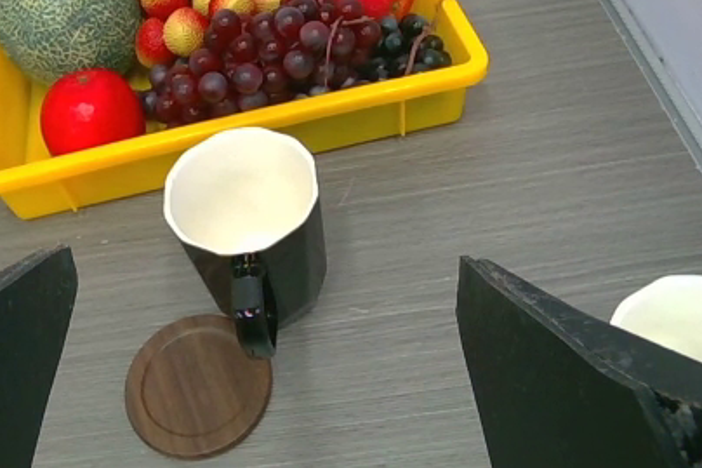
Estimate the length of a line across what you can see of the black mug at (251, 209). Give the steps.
Real span: about 11.7 cm
Edges: (209, 137), (310, 308)
Apparent span = sqrt((310 - 209)^2 + (308 - 137)^2) = 199 px
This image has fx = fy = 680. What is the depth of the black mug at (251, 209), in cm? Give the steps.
Depth = focal length * real span / apparent span = 680 * 11.7 / 199 = 40.0 cm
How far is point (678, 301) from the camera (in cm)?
29.1
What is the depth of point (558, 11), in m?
0.577
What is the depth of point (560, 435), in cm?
9.6
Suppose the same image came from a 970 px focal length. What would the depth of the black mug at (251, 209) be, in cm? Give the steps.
Depth = focal length * real span / apparent span = 970 * 11.7 / 199 = 57.0 cm
